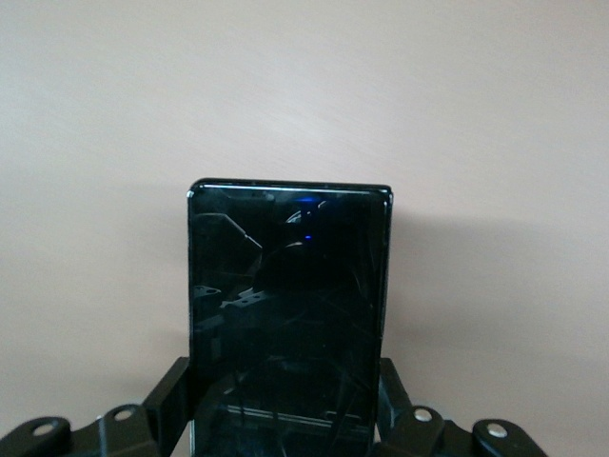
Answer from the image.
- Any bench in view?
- No.
- Depth of pixel 5,138 minus depth of the long black phone at 290,305 (mm)? If something is missing from the image, reply "N/A".
- Approx. 69 millimeters.
- Looking at this photo, what's the depth of pixel 231,71 (mm)?
- Approx. 184 millimeters.
